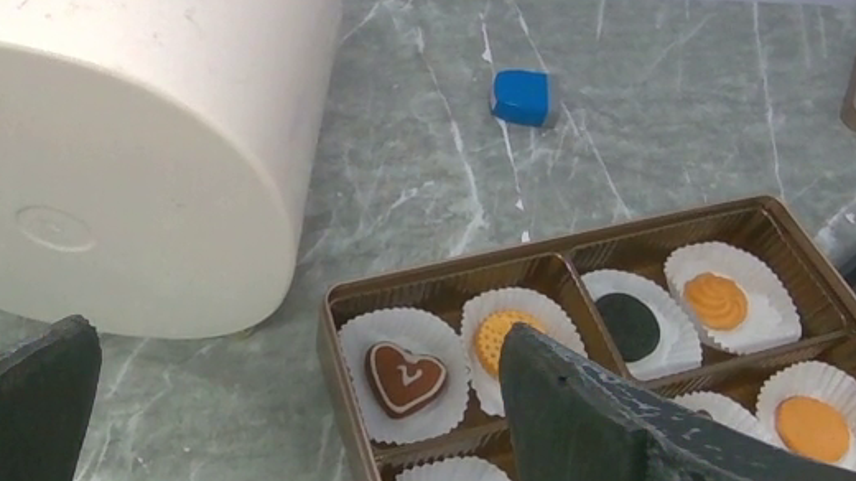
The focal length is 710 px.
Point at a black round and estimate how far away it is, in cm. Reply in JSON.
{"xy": [631, 320], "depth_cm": 46.1}
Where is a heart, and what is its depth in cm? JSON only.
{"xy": [407, 374], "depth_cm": 43.0}
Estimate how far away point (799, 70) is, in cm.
62.5
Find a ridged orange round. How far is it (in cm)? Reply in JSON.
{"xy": [713, 292], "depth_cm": 47.6}
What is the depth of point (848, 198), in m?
0.548
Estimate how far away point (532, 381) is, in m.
0.125
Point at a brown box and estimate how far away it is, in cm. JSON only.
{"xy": [544, 266], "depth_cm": 45.0}
